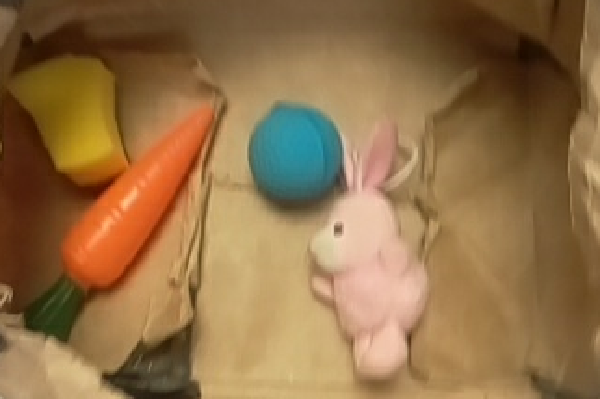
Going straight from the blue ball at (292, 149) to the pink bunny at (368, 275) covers 6.1 cm.
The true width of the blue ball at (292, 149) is 4.0 cm.
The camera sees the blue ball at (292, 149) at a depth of 25.2 cm.
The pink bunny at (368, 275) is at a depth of 25.3 cm.
